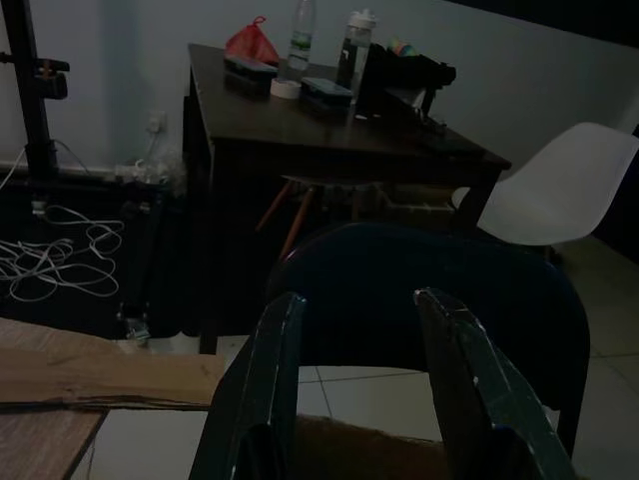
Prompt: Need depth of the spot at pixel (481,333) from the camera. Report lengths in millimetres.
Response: about 84 millimetres

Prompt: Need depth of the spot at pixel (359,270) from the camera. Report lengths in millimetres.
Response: about 473 millimetres

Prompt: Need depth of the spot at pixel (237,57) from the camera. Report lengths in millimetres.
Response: about 1141 millimetres

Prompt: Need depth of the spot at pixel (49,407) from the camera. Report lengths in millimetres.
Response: about 226 millimetres

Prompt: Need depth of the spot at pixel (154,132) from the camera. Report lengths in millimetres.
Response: about 1581 millimetres

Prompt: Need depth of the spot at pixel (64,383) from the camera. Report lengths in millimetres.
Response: about 233 millimetres

